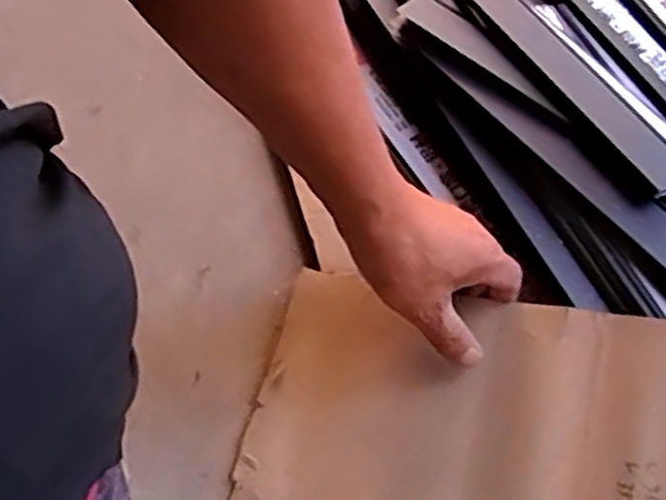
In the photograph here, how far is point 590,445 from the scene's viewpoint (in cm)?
48.7

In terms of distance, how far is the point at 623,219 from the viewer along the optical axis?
524 millimetres

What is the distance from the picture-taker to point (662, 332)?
490 mm

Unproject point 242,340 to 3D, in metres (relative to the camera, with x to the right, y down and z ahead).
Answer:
(-0.065, 0.067, 0.608)

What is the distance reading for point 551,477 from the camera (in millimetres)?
489

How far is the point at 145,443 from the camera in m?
0.577

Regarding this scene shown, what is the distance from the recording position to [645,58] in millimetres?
620

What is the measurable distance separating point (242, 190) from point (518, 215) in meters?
0.223

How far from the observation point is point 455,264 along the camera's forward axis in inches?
18.88

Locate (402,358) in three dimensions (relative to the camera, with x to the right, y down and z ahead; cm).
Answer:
(5.1, 7.6, 55.7)

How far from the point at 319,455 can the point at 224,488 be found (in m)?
0.072

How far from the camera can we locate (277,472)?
0.548 m

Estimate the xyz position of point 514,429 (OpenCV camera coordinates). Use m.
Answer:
(0.121, 0.117, 0.508)

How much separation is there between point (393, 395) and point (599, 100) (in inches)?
10.17

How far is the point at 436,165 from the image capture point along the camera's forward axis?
629 millimetres
